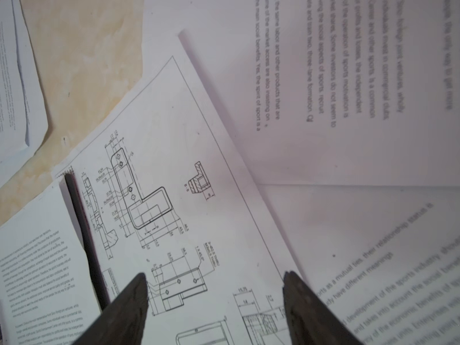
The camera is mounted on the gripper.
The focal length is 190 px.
the drawing sheet at (182, 224) sideways correction	left: 2.4 cm
the drawing sheet at (182, 224) camera depth	15.7 cm
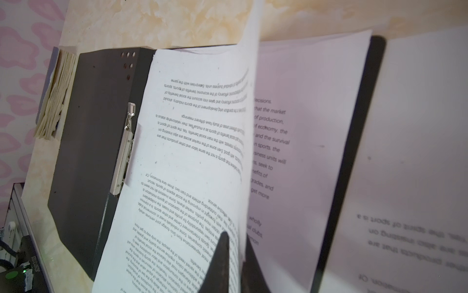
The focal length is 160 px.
the metal clip at (127, 136) sideways correction	left: 11.3 cm
the metal clip at (127, 136) camera depth	18.0 cm
